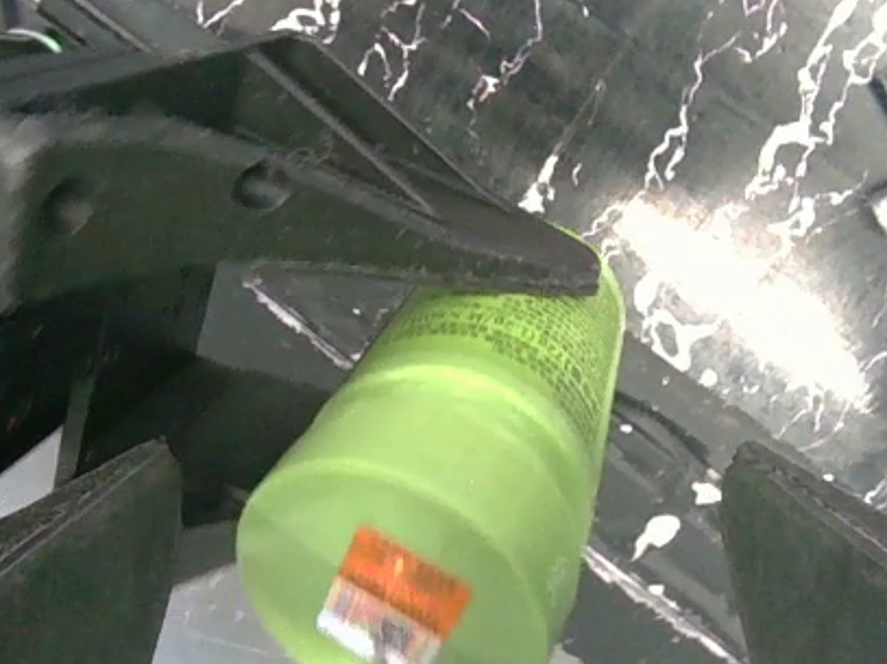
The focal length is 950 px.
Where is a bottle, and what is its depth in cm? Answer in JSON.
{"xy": [410, 536], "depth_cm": 12.9}
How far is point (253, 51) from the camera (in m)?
0.174
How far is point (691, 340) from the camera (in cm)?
41.3
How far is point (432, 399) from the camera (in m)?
0.141
